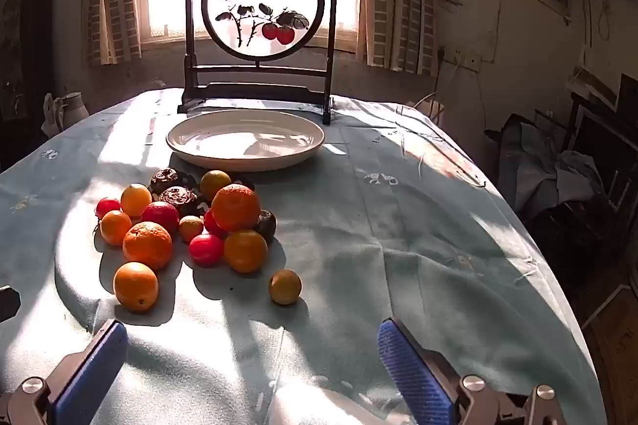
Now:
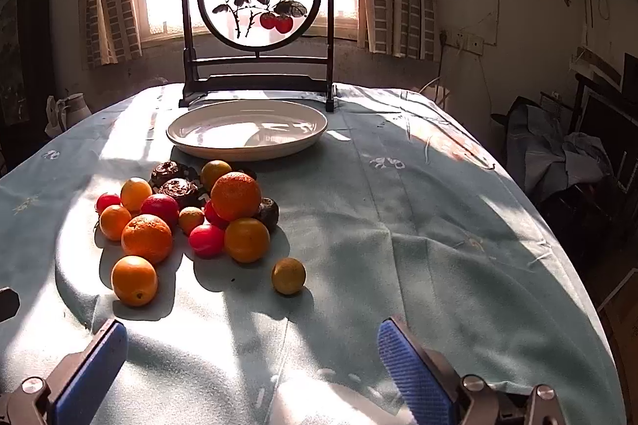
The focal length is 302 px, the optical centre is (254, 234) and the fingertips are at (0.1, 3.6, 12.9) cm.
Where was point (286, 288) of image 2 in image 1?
[283, 298]
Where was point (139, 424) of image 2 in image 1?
out of view
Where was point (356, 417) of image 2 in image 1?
[349, 421]
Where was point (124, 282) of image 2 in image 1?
[126, 288]
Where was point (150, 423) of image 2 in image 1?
out of view
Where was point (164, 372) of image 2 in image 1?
[167, 376]
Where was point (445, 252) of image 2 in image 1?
[435, 268]
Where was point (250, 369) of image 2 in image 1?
[249, 374]
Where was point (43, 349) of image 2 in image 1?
[44, 351]
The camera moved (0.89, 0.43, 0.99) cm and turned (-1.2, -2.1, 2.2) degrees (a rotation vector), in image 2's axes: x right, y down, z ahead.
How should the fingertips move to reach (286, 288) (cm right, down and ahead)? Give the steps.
Same point in image 1: (283, 298)
Lens distortion: small
Corrected for the turn = (283, 298) rotated by (1.2, 2.1, -2.2) degrees = (296, 290)
Parallax in x = 296 − 286 = 10 px
Pixels from centre = 296 − 254 = 42 px
Depth = (focal length × move right − pixels from centre × move ahead) / parallax = (302 × 0.89 − 42 × 0.99) / 10 = (268.78 − 41.58) / 10 = 227.2 / 10 = 22.7 cm
Right of the camera = (x − centre x) × depth / focal length = (286 − 254) × 22.7 / 302 = 2.4 cm
Down from the camera = (y − centre y) × depth / focal length = (288 − 234) × 22.7 / 302 = 4.1 cm
Offset = (right, down, depth) − fingertips = (2.4, 4.1, 22.7) − (0.1, 3.6, 12.9) = (2.3, 0.5, 9.8) cm
Between the fingers? no
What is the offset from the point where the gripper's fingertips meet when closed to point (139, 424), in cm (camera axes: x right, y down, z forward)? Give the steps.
Same point in image 1: out of view, so can't triangulate
Estimated depth ≈ 13.6 cm
Right of the camera ≈ -6.5 cm
Down from the camera ≈ 10.7 cm
Offset = (right, down, depth) − fingertips = (-6.5, 10.7, 13.6) − (0.1, 3.6, 12.9) = (-6.6, 7.1, 0.7) cm
Between the fingers? no
